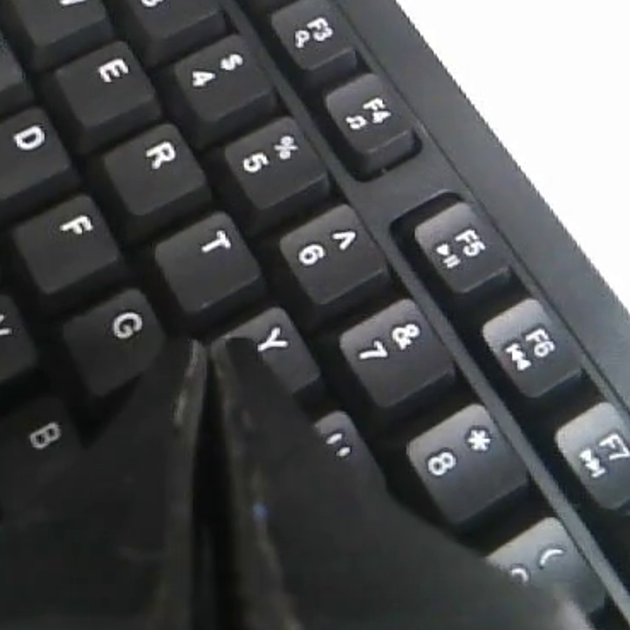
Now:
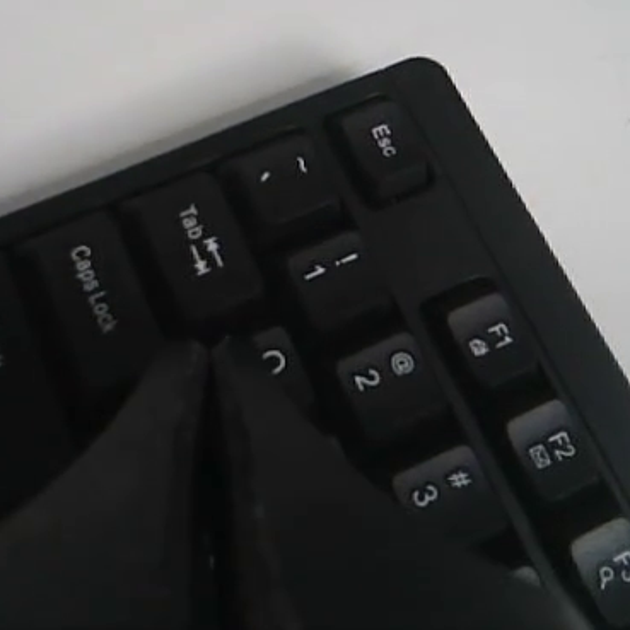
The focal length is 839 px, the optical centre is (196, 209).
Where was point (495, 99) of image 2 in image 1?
out of view
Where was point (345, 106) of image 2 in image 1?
out of view
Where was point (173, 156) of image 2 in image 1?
out of view
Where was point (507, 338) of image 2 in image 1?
out of view
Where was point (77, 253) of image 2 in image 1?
out of view
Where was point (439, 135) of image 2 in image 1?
out of view
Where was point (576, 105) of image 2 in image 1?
out of view
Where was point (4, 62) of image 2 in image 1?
out of view
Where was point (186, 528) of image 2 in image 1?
on the gripper
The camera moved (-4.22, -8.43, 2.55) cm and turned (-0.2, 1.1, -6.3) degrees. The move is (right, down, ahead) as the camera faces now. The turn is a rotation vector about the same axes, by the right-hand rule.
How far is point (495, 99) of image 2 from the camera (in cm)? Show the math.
Same point in image 1: out of view, so can't triangulate
Depth ≈ 17.8 cm
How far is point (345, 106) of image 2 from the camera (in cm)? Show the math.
Same point in image 1: out of view, so can't triangulate
Depth ≈ 15.4 cm
